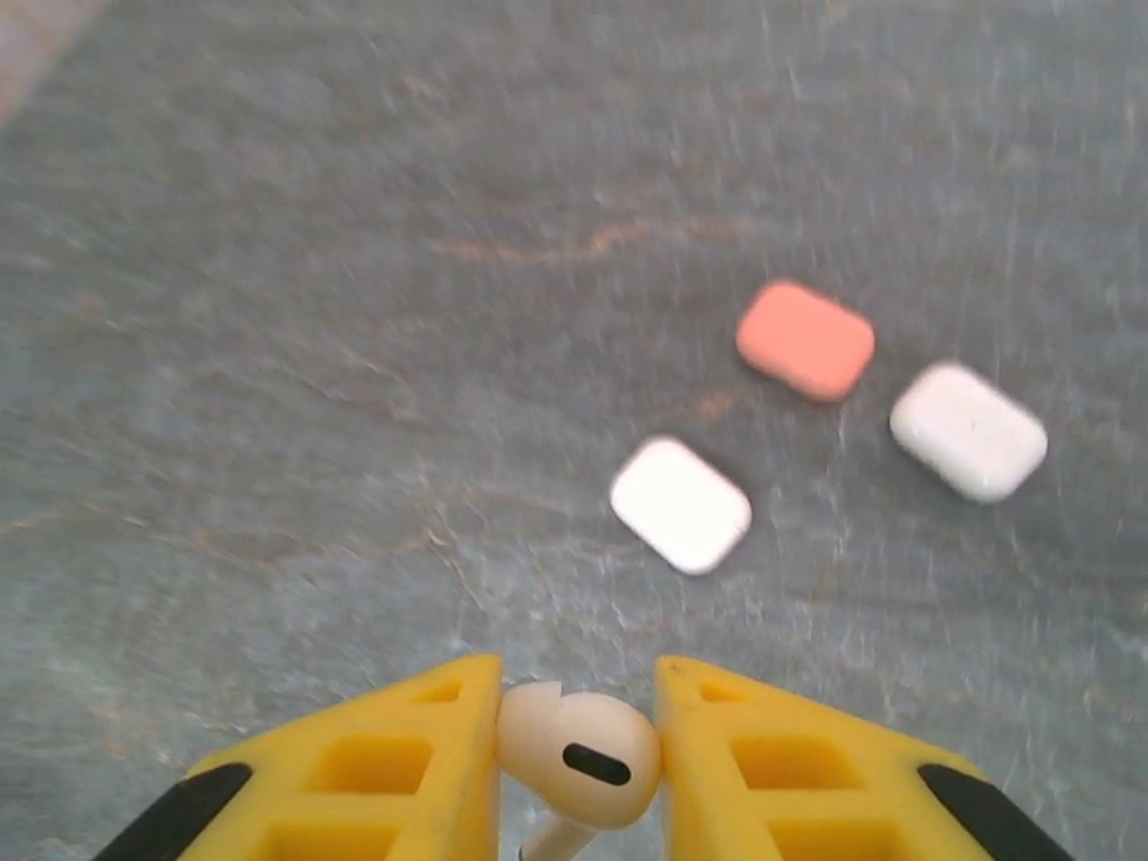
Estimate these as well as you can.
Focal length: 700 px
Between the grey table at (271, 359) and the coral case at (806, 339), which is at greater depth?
The grey table is deeper.

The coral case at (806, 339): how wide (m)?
roughly 0.060 metres

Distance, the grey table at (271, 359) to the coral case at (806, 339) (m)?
Roughly 0.285 metres.

